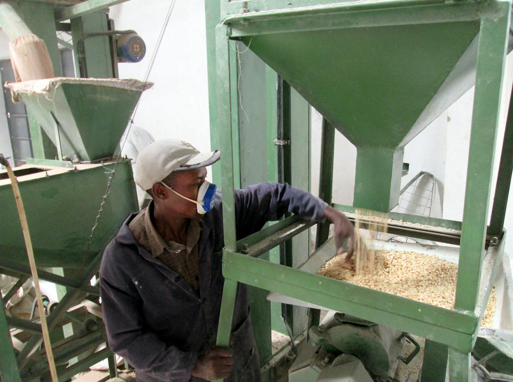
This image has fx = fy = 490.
the dust mask at column 201, row 196 physical width:
0.3 feet
distance from camera to the white baseball cap at column 169, row 160:
5.2 feet
point-to-point distance the man wearing dust mask at column 188, row 268–the maize kernel pile at column 407, row 277:
2.4 feet
